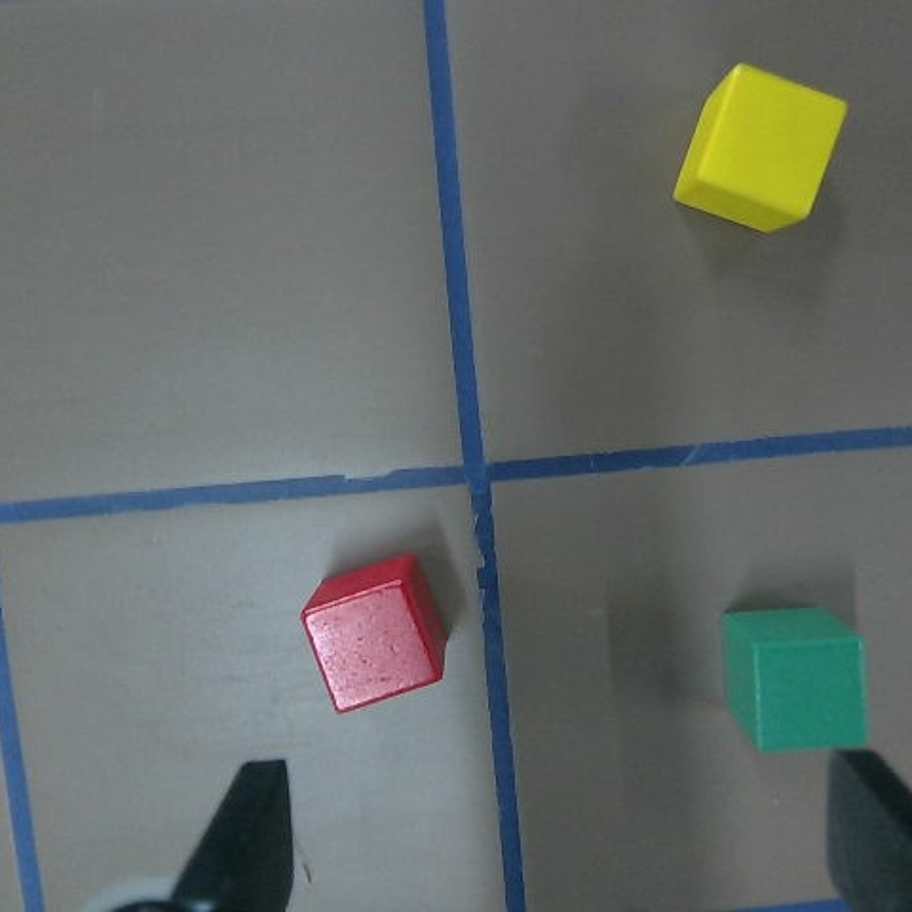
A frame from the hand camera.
A person faces the camera. To push the green block located at <793, 660> toward the red block located at <375, 627>, which way should they slide it, their right or left?
(A) left
(B) right
(B) right

A vertical partition drawn in the image halfway between the green block located at <793, 660> and the red block located at <375, 627> splits the picture in two. Which part holds the red block located at <375, 627>: left or right?
(A) left
(B) right
(A) left

